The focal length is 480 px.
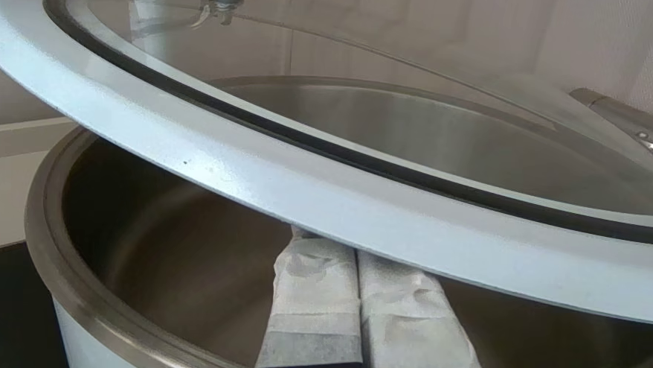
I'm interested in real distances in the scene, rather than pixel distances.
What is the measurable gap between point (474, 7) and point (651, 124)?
0.197 m

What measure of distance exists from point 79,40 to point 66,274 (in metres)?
0.075

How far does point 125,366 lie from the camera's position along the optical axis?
138 millimetres

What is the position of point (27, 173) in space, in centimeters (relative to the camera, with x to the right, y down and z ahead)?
(-28.4, -1.0, 44.2)

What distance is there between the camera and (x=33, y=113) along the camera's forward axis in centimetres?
51.5

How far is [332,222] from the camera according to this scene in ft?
0.303

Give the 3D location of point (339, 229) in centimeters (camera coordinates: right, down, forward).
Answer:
(0.2, 0.9, 9.2)

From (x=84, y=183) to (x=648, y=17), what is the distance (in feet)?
1.232

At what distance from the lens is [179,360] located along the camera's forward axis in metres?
0.124

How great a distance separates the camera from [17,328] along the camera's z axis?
26.8 cm

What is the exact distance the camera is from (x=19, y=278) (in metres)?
0.306

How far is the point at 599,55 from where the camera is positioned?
364 millimetres

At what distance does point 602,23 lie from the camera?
36.1 centimetres

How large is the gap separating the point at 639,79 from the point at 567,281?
318 millimetres

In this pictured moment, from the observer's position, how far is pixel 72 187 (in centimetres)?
21.8

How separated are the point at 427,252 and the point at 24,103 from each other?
0.550m

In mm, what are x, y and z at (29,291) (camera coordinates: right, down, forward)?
(-192, 69, 297)

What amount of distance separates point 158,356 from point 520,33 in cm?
39.5
